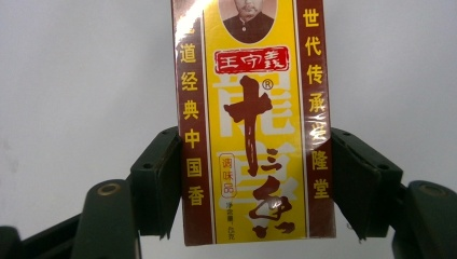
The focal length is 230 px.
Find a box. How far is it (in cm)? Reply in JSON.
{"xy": [252, 89], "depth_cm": 8.1}
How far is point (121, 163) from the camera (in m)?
0.195
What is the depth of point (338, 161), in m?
0.078
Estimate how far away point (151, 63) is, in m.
0.193
